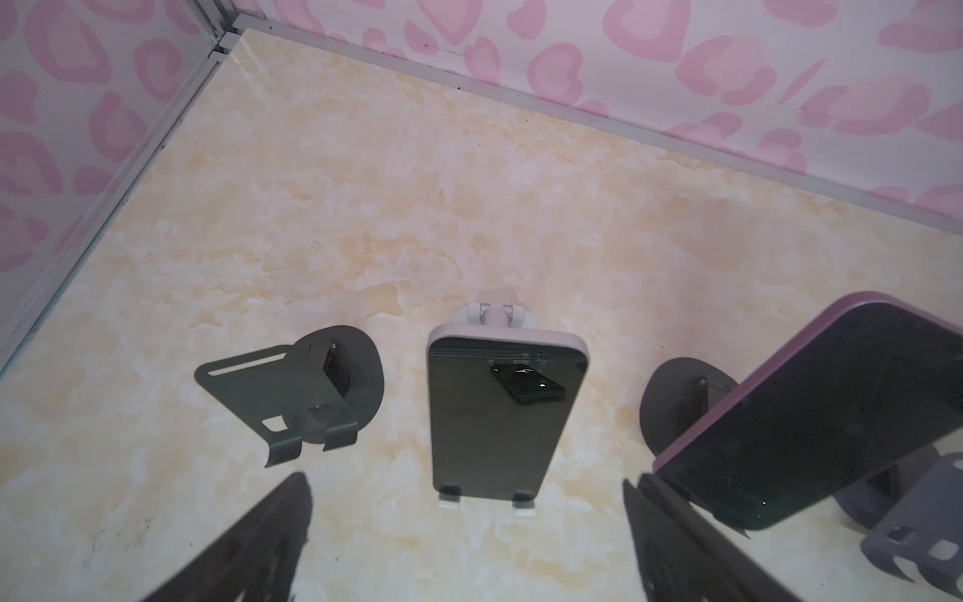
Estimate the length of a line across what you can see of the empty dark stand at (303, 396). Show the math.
True span ~ 9.8 cm
Edge pixels: (236, 416), (382, 373)
Span in pixels = sqrt((382 - 236)**2 + (416 - 373)**2) = 152 px
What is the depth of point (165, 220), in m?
0.309
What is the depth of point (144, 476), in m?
0.251
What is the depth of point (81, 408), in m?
0.265
